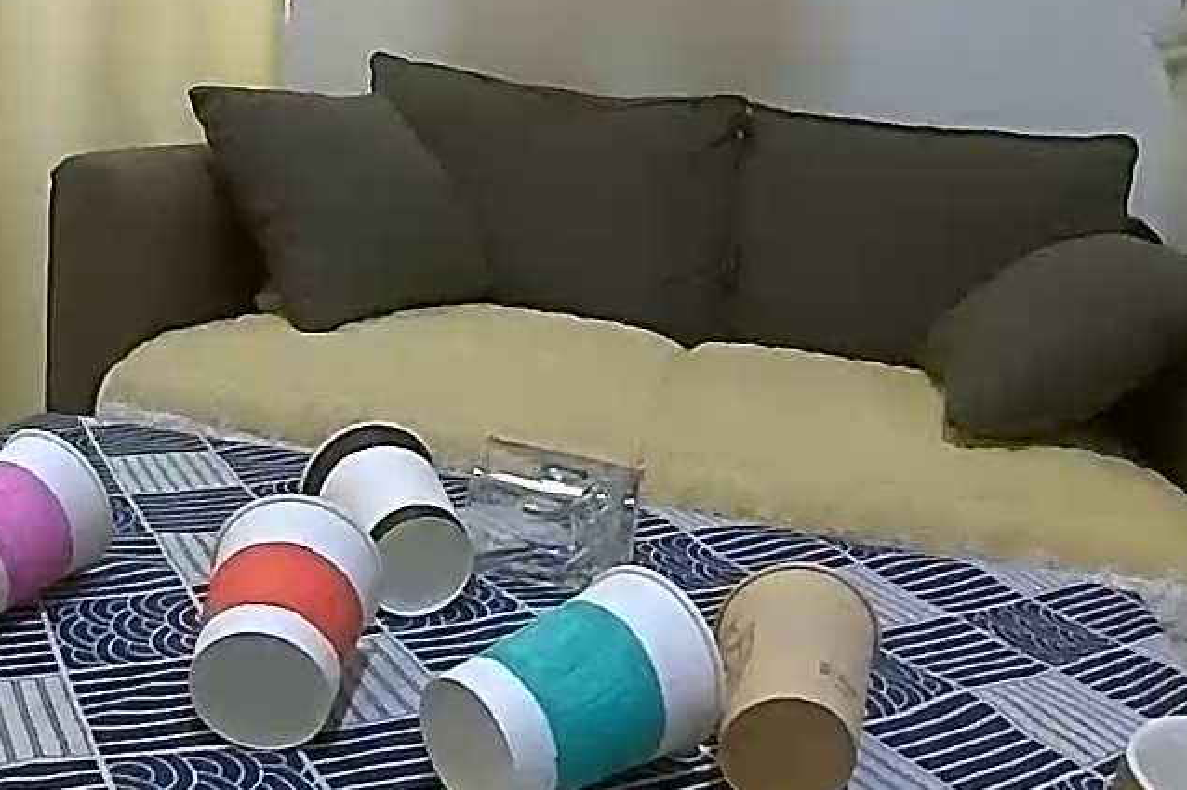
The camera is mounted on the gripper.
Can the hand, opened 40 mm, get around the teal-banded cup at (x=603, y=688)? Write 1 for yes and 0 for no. 0
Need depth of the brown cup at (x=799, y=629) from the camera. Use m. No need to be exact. 0.42
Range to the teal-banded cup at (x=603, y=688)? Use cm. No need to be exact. 38
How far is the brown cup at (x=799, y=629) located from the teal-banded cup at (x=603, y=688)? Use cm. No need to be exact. 9
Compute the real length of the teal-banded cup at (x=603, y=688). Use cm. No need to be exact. 11
